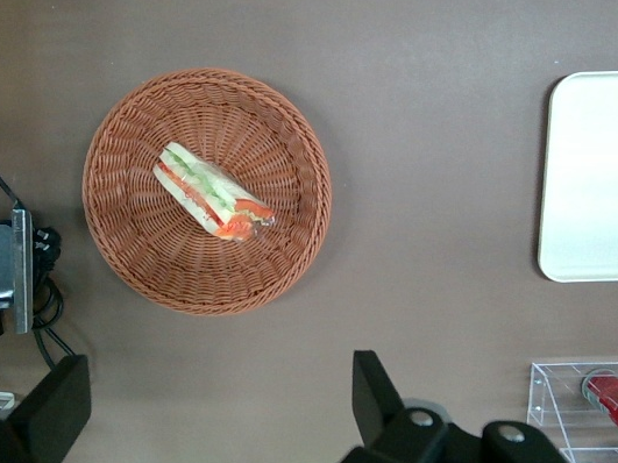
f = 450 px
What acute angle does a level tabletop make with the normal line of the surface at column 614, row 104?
90°
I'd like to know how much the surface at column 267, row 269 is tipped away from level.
50°
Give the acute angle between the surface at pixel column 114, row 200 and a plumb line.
37°
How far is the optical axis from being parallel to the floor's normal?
14°
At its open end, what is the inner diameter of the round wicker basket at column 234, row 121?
27 centimetres
